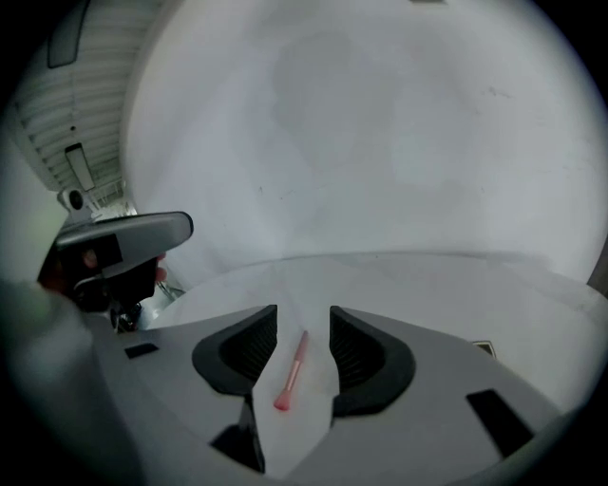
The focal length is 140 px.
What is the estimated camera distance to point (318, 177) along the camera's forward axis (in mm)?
298

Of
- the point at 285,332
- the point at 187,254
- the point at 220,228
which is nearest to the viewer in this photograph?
the point at 285,332

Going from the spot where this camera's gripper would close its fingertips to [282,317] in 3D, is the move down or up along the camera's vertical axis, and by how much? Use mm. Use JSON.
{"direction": "down", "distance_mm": 101}

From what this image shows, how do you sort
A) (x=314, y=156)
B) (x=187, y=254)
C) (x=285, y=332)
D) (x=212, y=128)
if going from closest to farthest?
1. (x=285, y=332)
2. (x=314, y=156)
3. (x=212, y=128)
4. (x=187, y=254)

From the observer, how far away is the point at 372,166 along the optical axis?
0.243 meters

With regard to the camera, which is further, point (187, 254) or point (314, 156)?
point (187, 254)

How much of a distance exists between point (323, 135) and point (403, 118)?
15.1 centimetres

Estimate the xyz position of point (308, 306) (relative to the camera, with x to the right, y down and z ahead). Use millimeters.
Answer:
(5, 133, 268)

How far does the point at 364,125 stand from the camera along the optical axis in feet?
0.692

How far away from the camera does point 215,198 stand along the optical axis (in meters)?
0.473

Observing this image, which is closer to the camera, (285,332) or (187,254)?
(285,332)

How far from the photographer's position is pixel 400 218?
269 mm

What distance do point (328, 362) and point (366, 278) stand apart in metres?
0.175

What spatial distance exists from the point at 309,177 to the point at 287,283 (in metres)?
0.256

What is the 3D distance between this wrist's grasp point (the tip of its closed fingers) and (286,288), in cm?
23.5

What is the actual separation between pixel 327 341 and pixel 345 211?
255mm

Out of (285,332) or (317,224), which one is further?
(317,224)

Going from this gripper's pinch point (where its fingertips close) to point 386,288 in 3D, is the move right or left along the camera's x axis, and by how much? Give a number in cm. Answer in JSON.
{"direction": "right", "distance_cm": 15.9}

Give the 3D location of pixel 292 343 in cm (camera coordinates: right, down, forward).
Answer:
(-2.3, 17.2, 20.6)

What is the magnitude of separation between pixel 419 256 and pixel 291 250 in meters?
0.341

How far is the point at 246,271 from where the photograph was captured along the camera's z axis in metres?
0.452

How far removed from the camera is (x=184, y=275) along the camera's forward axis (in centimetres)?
134.6

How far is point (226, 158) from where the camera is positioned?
1.183 ft

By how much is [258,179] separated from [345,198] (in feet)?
0.754

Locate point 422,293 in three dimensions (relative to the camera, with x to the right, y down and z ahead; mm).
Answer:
(206, 98, 206)

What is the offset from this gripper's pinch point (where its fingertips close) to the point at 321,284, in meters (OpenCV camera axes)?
(0.041, 0.048, 0.201)

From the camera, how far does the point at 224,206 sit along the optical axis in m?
0.471
